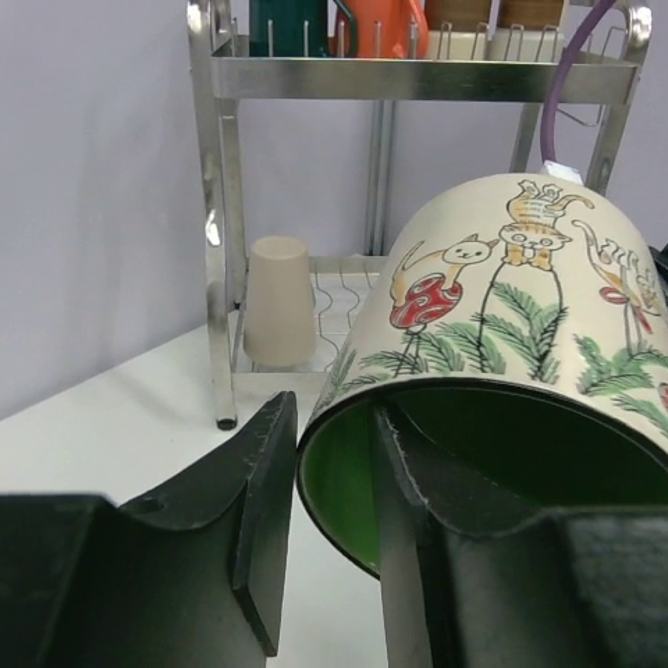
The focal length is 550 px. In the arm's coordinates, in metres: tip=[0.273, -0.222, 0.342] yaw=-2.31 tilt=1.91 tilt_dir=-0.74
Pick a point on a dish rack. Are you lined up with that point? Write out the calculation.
Dish rack: at (228, 77)
Going straight down, the gripper lands at: (330, 432)
Gap right in the picture ≈ -0.083 m
Gap up in the picture ≈ 0.358 m
Picture right, in the arm's axes = (cos(yaw), sin(yaw)) = (cos(-2.31), sin(-2.31)) = (-0.674, -0.739)
Picture up, in the arm's axes = (-sin(yaw), cos(yaw)) = (0.739, -0.674)
Move = gap right × picture right + gap up × picture up = -0.083 × (-0.674, -0.739) + 0.358 × (0.739, -0.674) = (0.321, -0.180) m
Target = tip + move = (0.273, -0.222) + (0.321, -0.180) = (0.594, -0.402) m
Distance to move = √(0.321² + (-0.180)²) = 0.368 m
Lined up (within 0.02 m)? 0.368 ≥ 0.02, so no
